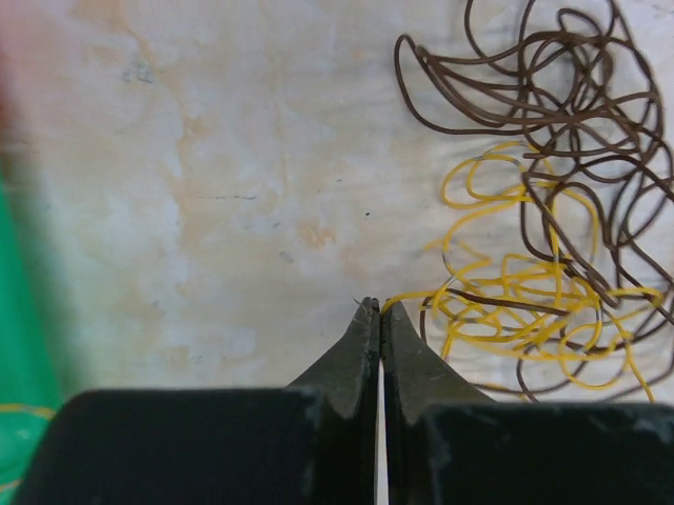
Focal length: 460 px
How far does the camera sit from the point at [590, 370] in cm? 18 cm.
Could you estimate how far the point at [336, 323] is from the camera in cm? 19 cm.
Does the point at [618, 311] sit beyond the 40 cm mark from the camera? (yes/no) No.
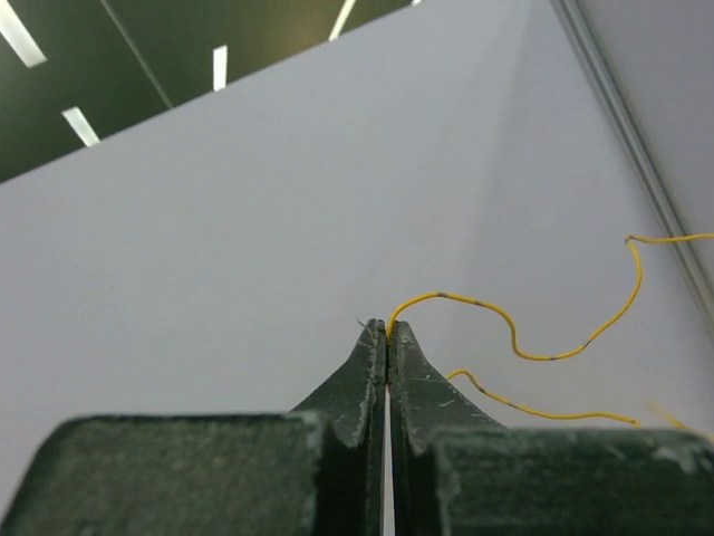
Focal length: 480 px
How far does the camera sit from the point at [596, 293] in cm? 81 cm.
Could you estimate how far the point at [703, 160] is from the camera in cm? 75 cm.
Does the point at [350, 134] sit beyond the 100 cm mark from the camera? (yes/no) No.
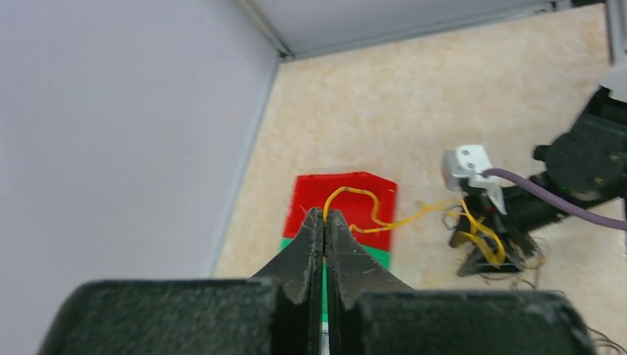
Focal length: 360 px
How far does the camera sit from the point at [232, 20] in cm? 87 cm.
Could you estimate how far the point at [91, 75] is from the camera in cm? 61 cm.
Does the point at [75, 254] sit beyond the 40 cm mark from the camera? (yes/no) Yes.
